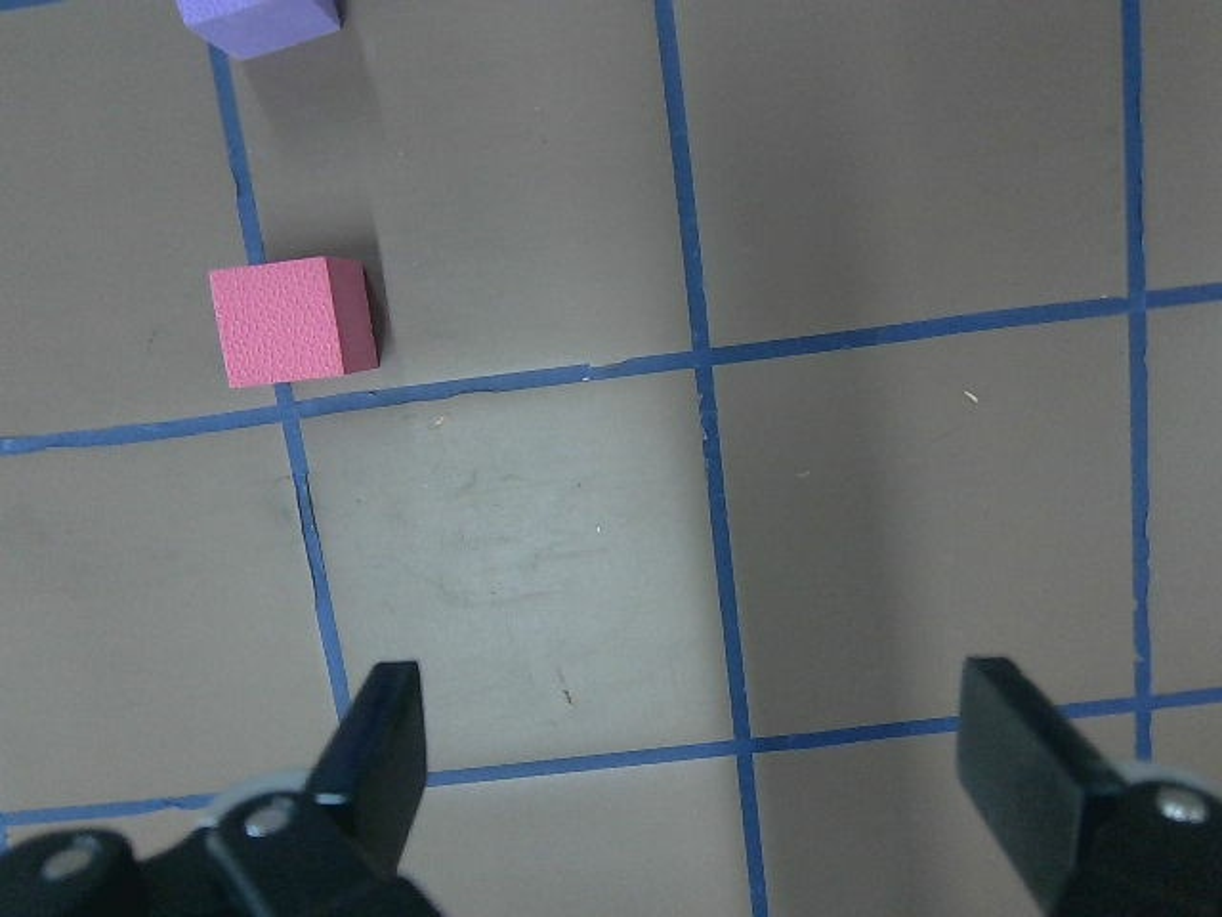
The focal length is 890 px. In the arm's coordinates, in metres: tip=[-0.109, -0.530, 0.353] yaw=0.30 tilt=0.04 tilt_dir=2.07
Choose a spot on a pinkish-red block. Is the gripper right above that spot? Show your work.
Pinkish-red block: pixel (291, 316)
Spot straight below the gripper: (666, 420)
Error right in the image ≈ -0.185 m
Error up in the image ≈ 0.064 m
Image right, in the arm's axes = (cos(yaw), sin(yaw)) = (cos(0.30), sin(0.30)) = (0.955, 0.296)
Image up, in the arm's axes = (-sin(yaw), cos(yaw)) = (-0.296, 0.955)
Move = error right × image right + error up × image up = -0.185 × (0.955, 0.296) + 0.064 × (-0.296, 0.955) = (-0.196, 0.006) m
Target = tip + move = (-0.109, -0.530) + (-0.196, 0.006) = (-0.305, -0.524) m
Distance to move = √((-0.196)² + 0.006²) = 0.196 m
Lined up (within 0.02 m)? 0.196 ≥ 0.02, so no
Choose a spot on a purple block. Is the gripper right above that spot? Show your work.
Purple block: pixel (249, 29)
Spot straight below the gripper: (666, 420)
Error right in the image ≈ -0.205 m
Error up in the image ≈ 0.205 m
Image right, in the arm's axes = (cos(yaw), sin(yaw)) = (cos(0.30), sin(0.30)) = (0.955, 0.296)
Image up, in the arm's axes = (-sin(yaw), cos(yaw)) = (-0.296, 0.955)
Move = error right × image right + error up × image up = -0.205 × (0.955, 0.296) + 0.205 × (-0.296, 0.955) = (-0.256, 0.135) m
Target = tip + move = (-0.109, -0.530) + (-0.256, 0.135) = (-0.365, -0.395) m
Distance to move = √((-0.256)² + 0.135²) = 0.289 m
Lined up (within 0.02 m)? 0.289 ≥ 0.02, so no
